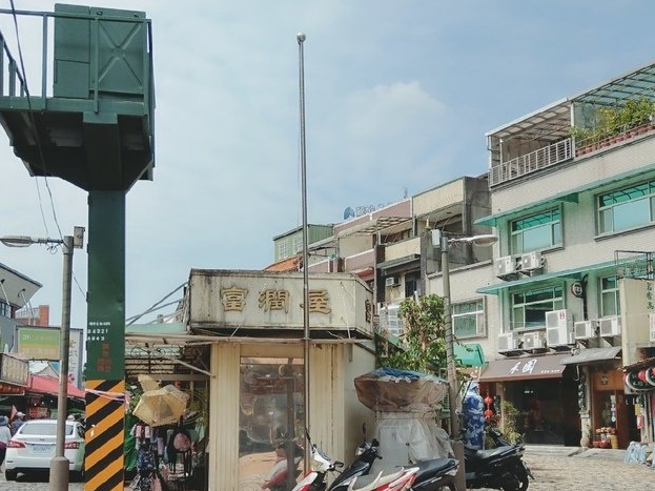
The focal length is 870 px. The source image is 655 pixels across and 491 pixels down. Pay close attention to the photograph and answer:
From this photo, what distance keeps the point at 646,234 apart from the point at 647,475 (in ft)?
39.4

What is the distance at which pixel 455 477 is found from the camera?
12.5m

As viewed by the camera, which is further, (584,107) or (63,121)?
(584,107)

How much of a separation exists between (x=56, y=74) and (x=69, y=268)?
305 centimetres

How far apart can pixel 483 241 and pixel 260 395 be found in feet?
19.8

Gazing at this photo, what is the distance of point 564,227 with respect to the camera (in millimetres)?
32498

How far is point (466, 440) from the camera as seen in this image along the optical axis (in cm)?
1622

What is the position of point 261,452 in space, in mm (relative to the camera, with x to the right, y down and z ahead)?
(-896, 2804, 11677)

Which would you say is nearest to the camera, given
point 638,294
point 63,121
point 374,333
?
point 63,121

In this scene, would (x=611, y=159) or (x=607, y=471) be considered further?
(x=611, y=159)

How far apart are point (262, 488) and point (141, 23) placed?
622cm

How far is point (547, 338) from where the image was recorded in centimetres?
3186

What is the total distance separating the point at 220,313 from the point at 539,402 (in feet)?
81.0

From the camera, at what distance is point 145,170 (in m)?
11.3

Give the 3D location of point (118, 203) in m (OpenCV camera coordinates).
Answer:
(-2.64, -0.53, 11.11)

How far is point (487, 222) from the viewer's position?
3555 centimetres

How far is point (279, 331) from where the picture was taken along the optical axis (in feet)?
39.4

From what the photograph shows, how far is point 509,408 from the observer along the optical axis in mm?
32828

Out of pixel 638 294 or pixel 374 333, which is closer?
pixel 374 333

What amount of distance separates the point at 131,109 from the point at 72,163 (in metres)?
1.24

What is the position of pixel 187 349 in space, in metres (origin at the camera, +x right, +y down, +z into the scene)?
(-2.02, 1.51, 12.57)

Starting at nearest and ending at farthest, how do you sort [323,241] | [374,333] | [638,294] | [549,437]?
[374,333]
[638,294]
[549,437]
[323,241]

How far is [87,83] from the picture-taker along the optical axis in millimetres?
10598
